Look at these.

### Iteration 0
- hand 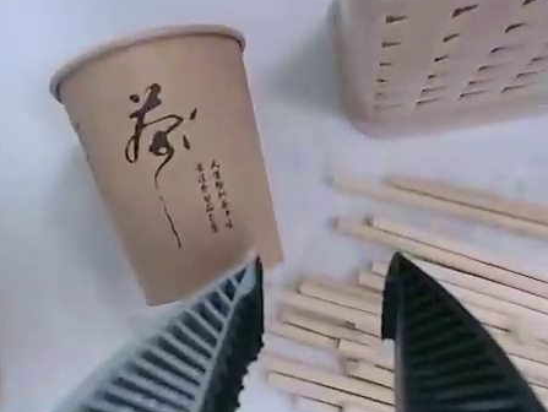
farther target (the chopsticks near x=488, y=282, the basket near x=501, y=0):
the chopsticks
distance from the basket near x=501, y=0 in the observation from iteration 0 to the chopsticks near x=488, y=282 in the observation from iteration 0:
13 cm

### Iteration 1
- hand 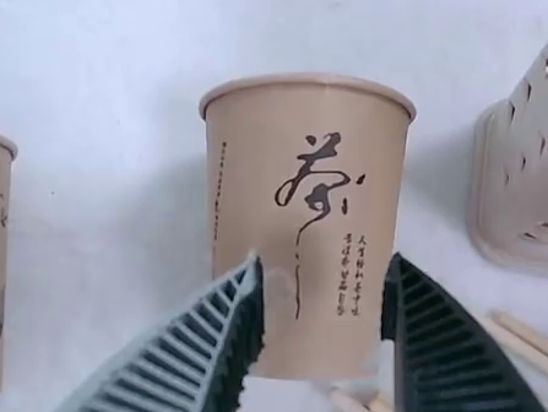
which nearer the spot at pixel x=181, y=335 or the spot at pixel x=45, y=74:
the spot at pixel x=181, y=335
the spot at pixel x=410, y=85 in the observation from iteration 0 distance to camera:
18 cm

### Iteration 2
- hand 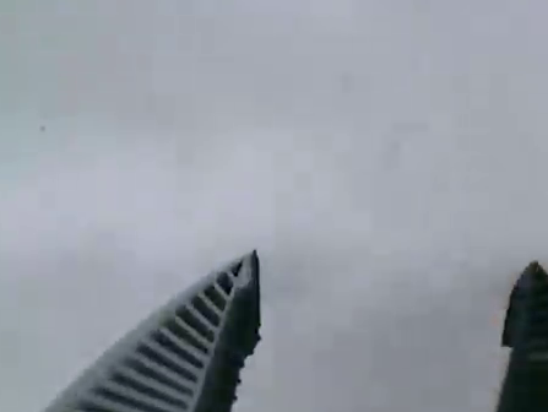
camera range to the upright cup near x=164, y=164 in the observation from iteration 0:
18 cm
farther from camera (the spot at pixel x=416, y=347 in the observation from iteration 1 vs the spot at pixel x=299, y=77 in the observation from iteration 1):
the spot at pixel x=299, y=77 in the observation from iteration 1
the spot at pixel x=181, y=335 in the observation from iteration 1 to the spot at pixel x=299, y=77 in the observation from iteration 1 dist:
8 cm
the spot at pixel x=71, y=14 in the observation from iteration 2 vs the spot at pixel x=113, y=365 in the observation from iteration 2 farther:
the spot at pixel x=71, y=14 in the observation from iteration 2
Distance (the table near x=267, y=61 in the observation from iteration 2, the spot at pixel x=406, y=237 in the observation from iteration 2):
7 cm
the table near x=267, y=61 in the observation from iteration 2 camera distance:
16 cm
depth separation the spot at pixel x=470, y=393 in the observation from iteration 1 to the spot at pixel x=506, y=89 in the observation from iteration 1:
14 cm
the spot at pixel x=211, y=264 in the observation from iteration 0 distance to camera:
18 cm
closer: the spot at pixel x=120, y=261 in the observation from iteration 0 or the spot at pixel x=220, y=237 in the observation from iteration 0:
the spot at pixel x=220, y=237 in the observation from iteration 0
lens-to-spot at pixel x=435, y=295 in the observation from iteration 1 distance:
12 cm
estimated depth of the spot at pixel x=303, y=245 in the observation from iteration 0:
24 cm
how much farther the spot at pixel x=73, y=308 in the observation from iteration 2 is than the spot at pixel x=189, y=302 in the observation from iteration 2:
6 cm
